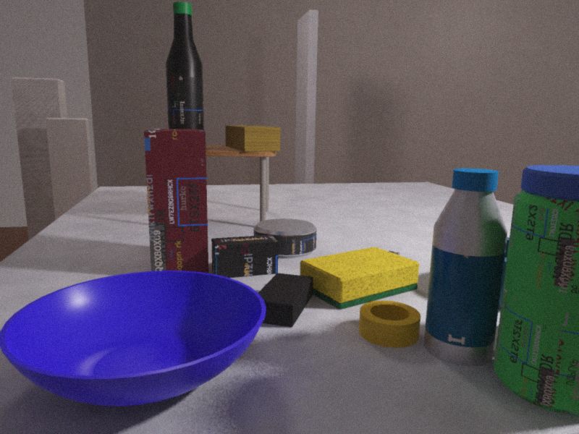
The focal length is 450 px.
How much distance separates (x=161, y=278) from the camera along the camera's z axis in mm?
386

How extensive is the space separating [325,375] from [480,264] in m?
0.132

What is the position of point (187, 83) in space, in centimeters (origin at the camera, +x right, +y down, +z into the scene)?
(-16.7, -21.8, 73.5)

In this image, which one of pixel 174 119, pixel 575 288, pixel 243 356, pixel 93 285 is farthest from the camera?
pixel 174 119

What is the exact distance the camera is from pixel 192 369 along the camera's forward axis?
24.4cm

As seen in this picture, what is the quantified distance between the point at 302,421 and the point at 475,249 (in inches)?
6.36

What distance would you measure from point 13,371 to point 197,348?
125 mm

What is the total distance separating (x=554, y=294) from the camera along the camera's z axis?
26.1 centimetres

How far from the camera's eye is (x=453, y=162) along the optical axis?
2.623 metres

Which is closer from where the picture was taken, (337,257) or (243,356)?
(243,356)

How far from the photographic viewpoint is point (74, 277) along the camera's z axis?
496 millimetres

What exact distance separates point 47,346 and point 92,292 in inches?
2.38

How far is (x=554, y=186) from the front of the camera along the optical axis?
25.7 centimetres

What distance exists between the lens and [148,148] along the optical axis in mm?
468

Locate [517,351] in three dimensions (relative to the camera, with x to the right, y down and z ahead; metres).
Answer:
(0.144, 0.085, 0.284)

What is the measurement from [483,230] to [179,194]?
12.18 inches

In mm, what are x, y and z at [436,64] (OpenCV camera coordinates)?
(844, -882, 2595)

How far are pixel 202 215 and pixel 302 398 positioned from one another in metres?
0.261

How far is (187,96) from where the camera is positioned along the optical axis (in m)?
0.739

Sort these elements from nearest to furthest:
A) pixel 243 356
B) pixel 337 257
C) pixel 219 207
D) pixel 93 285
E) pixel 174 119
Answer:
pixel 243 356 → pixel 93 285 → pixel 337 257 → pixel 174 119 → pixel 219 207

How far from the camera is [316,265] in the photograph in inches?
17.82

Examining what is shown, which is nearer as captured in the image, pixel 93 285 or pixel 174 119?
pixel 93 285
